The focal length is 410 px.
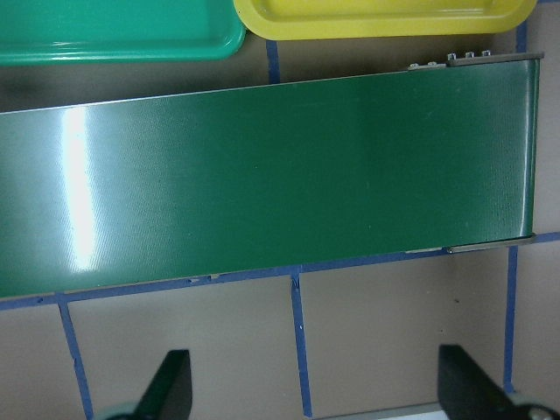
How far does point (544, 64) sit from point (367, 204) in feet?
0.756

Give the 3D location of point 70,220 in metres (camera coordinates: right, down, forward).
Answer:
(-0.174, 0.008, 0.334)

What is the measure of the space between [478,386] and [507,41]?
0.373 meters

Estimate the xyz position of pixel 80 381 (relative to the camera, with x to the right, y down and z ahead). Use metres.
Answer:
(-0.220, 0.189, 0.445)

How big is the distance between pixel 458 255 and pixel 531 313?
0.118 m

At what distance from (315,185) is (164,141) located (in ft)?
0.413

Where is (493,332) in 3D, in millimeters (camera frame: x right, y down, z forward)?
(239, 137, 457)

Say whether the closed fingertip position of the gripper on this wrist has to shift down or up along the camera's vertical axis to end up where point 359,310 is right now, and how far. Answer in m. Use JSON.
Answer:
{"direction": "down", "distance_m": 0.051}

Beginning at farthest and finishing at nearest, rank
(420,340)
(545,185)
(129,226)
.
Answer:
(420,340)
(545,185)
(129,226)

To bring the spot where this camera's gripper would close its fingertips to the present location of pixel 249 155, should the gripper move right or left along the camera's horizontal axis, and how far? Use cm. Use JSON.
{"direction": "left", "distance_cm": 3.8}

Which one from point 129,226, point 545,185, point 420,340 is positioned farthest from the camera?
point 420,340

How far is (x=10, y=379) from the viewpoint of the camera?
0.440m

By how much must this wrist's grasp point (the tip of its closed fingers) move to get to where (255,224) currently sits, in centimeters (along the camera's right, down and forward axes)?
(-3.4, -4.6, 18.2)

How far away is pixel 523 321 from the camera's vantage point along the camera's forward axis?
456 millimetres

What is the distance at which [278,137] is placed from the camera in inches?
12.85

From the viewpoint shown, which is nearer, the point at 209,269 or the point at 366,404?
the point at 209,269

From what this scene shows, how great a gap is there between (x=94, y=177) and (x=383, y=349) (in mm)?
346

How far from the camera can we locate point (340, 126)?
326 millimetres

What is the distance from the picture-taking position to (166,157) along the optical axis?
12.85 inches

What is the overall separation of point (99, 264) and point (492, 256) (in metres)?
0.389

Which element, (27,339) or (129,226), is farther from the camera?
(27,339)

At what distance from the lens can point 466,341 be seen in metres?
0.458

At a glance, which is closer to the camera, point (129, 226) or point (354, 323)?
point (129, 226)

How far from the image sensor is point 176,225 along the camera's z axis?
1.114ft

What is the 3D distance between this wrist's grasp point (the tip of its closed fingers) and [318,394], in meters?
0.342

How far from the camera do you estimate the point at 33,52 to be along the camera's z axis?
0.343m

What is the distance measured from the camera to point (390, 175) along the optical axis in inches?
13.29
